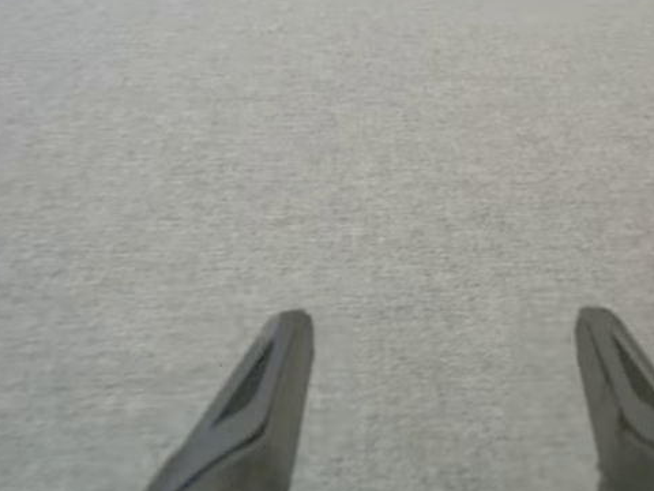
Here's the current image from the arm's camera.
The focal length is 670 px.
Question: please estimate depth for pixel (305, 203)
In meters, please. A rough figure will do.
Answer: 0.20

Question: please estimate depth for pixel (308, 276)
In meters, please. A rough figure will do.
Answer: 0.18

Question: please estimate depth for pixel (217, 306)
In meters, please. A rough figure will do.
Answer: 0.17

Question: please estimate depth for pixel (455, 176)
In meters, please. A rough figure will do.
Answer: 0.21

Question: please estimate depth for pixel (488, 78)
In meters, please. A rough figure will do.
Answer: 0.26

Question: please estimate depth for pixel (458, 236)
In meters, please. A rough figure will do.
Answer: 0.18

